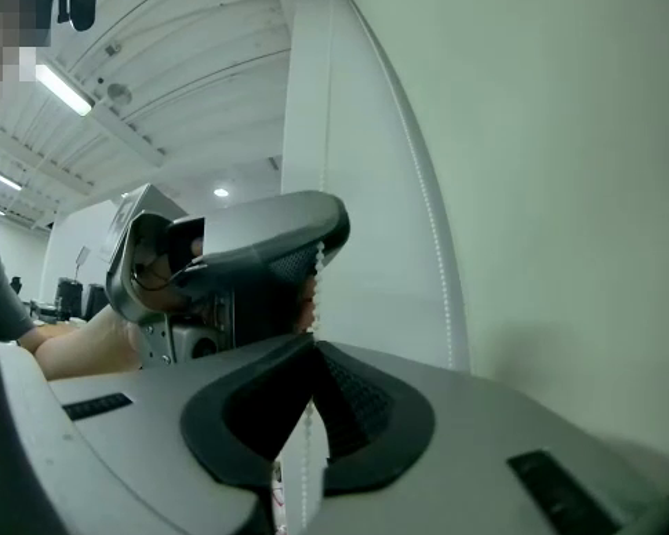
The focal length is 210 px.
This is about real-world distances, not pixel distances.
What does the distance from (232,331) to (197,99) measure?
6.200 ft

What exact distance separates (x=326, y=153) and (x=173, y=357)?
308mm

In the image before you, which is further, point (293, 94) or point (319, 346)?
point (293, 94)

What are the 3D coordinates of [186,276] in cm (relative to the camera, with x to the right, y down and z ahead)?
(-9.3, 0.8, 11.5)

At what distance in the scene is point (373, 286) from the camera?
25.0 centimetres

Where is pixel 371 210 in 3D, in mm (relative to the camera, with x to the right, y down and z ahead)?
(49, -74, 264)

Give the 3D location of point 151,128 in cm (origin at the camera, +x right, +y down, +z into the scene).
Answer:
(-167.8, -122.4, 123.0)

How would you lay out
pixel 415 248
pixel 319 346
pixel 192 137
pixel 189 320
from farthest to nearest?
pixel 192 137, pixel 415 248, pixel 189 320, pixel 319 346

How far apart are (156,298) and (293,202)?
114 mm

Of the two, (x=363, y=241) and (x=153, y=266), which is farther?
(x=363, y=241)

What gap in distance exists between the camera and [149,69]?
70.8 centimetres

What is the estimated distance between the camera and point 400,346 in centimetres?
23.6

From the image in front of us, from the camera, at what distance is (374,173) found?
0.271 meters

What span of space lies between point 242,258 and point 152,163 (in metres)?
2.503

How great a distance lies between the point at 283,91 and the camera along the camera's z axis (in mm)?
1176

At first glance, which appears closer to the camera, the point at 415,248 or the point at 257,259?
the point at 257,259

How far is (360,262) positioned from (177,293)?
195 millimetres

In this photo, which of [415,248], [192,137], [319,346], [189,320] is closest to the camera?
[319,346]

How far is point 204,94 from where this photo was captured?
105.7cm

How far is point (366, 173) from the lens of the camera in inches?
10.74

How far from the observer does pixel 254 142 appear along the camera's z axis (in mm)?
1539

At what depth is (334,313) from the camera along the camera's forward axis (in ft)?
0.825

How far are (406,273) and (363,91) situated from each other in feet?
1.064
